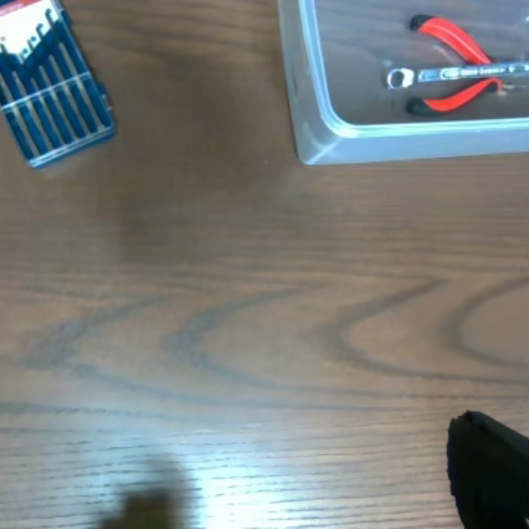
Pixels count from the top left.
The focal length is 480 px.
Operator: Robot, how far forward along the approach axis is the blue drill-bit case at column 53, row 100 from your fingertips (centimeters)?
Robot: approx. 29.1 centimeters
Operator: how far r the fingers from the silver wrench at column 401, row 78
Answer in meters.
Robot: approx. 0.372 meters
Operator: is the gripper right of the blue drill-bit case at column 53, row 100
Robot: yes
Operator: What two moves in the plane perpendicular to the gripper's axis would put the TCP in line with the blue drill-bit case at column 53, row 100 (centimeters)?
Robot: 11.9 centimeters to the left, 2.7 centimeters up
